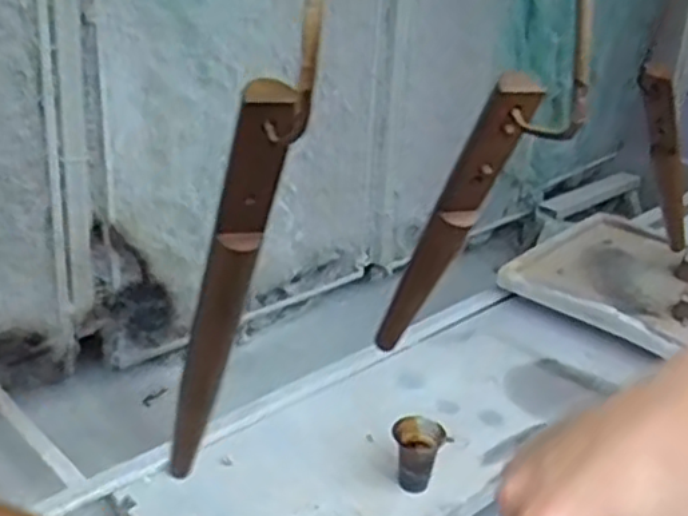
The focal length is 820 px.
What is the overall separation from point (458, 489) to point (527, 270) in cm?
87.5

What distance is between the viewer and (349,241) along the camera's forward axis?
8.963 feet

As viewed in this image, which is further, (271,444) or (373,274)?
(373,274)

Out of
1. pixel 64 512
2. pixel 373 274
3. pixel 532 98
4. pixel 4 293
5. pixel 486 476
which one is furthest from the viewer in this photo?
pixel 373 274

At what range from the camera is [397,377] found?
2122 mm

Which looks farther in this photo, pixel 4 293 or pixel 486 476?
pixel 4 293

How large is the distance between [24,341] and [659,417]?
1.968m

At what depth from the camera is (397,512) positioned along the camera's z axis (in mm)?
1637

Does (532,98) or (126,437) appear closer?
(532,98)

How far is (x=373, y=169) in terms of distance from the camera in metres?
2.717

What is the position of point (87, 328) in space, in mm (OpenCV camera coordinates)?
(-687, 188, 2183)

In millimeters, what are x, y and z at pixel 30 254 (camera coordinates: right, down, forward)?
(-772, -8, 2004)

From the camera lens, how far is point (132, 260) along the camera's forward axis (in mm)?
2212

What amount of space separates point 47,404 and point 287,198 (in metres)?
0.920

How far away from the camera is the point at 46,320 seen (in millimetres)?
2098

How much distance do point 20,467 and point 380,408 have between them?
0.916 m

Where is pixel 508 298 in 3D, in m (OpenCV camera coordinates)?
(0.470, 0.117, 2.338)

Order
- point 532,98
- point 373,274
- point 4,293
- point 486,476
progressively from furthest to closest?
point 373,274 > point 4,293 > point 486,476 > point 532,98

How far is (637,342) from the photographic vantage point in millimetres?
2170

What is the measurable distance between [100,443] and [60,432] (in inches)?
4.75

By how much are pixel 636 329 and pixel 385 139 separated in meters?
1.005

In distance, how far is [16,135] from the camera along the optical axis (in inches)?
73.75

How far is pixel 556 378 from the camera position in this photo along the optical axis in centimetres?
209.5
